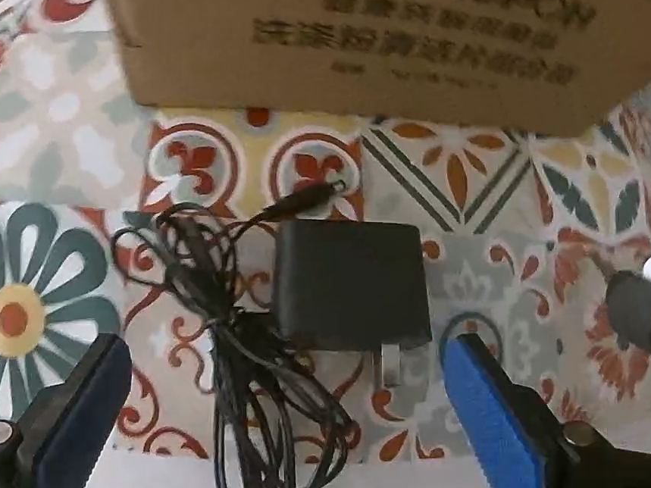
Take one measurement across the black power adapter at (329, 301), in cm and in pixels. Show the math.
Physical span: about 5.2 cm
Opposite edges: (273, 299), (428, 305)
Span in pixels = sqrt((428 - 273)^2 + (305 - 299)^2) = 155 px
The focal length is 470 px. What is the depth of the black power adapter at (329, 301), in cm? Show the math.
Depth = focal length * physical span / span in pixels = 470 * 5.2 / 155 = 15.8 cm
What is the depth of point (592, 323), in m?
0.183
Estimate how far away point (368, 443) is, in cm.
15.7
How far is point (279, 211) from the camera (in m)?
0.185
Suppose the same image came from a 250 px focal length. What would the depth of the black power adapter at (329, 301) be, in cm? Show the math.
Depth = focal length * physical span / span in pixels = 250 * 5.2 / 155 = 8.4 cm
